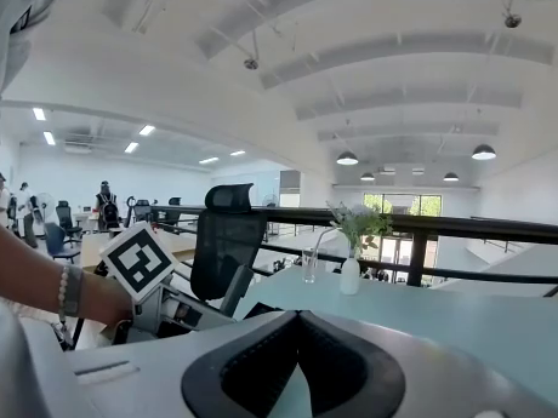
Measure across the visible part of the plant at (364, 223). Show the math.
True size ≈ 18.3 cm
Edges: (337, 229), (390, 219)
Size in the image = √((390 − 337)² + (229 − 219)²) = 54 px
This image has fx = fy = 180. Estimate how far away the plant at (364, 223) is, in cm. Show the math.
Distance = focal length × true size ÷ size in the image = 180 × 18.3 ÷ 54 = 61.0 cm
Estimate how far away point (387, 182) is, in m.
6.071
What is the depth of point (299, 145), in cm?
512.9
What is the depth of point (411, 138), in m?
4.807
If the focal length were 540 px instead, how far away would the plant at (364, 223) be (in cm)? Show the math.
Distance = focal length × true size ÷ size in the image = 540 × 18.3 ÷ 54 = 183.0 cm
